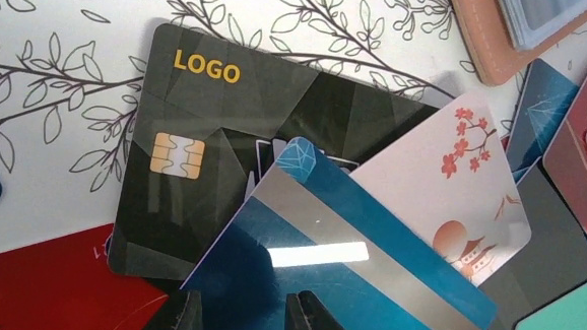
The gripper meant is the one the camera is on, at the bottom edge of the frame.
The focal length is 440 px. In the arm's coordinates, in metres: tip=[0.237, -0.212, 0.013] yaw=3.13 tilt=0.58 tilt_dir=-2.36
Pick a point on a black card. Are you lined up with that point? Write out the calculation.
Black card: at (210, 147)
Where the gripper would land: (234, 306)
Offset right in the image ≈ -0.004 m
Offset up in the image ≈ 0.036 m
Image right, in the arm's axes = (cos(yaw), sin(yaw)) = (cos(3.13), sin(3.13)) = (-1.000, 0.012)
Image up, in the arm's axes = (-sin(yaw), cos(yaw)) = (-0.012, -1.000)
Move = offset right × image right + offset up × image up = -0.004 × (-1.000, 0.012) + 0.036 × (-0.012, -1.000) = (0.004, -0.036) m
Goal = tip + move = (0.237, -0.212) + (0.004, -0.036) = (0.241, -0.248) m
Distance to move = √(0.004² + (-0.036)²) = 0.036 m
Lined up (within 0.02 m)? 0.036 ≥ 0.02, so no
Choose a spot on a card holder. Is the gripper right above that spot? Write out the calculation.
Card holder: at (474, 15)
Where the gripper would land: (234, 306)
Offset right in the image ≈ 0.076 m
Offset up in the image ≈ 0.073 m
Image right, in the arm's axes = (cos(yaw), sin(yaw)) = (cos(3.13), sin(3.13)) = (-1.000, 0.012)
Image up, in the arm's axes = (-sin(yaw), cos(yaw)) = (-0.012, -1.000)
Move = offset right × image right + offset up × image up = 0.076 × (-1.000, 0.012) + 0.073 × (-0.012, -1.000) = (-0.077, -0.072) m
Goal = tip + move = (0.237, -0.212) + (-0.077, -0.072) = (0.160, -0.284) m
Distance to move = √((-0.077)² + (-0.072)²) = 0.105 m
Lined up (within 0.02 m)? 0.105 ≥ 0.02, so no
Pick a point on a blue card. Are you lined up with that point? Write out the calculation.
Blue card: at (332, 269)
Where the gripper would land: (234, 306)
Offset right in the image ≈ 0.026 m
Offset up in the image ≈ 0.005 m
Image right, in the arm's axes = (cos(yaw), sin(yaw)) = (cos(3.13), sin(3.13)) = (-1.000, 0.012)
Image up, in the arm's axes = (-sin(yaw), cos(yaw)) = (-0.012, -1.000)
Move = offset right × image right + offset up × image up = 0.026 × (-1.000, 0.012) + 0.005 × (-0.012, -1.000) = (-0.026, -0.005) m
Goal = tip + move = (0.237, -0.212) + (-0.026, -0.005) = (0.211, -0.217) m
Distance to move = √((-0.026)² + (-0.005)²) = 0.026 m
Lined up (within 0.02 m)? 0.026 ≥ 0.02, so no
